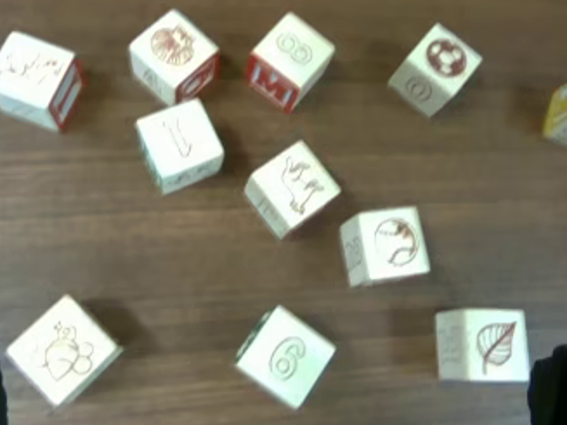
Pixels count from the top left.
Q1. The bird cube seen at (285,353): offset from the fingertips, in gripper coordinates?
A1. 3mm right; 95mm down; 106mm forward

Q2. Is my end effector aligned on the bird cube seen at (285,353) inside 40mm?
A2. No

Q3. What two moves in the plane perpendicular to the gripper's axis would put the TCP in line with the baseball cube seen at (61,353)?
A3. 84mm left; 86mm down

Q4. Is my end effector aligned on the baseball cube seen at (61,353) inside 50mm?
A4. No

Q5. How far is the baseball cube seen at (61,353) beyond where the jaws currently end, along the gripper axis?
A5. Roughly 96mm

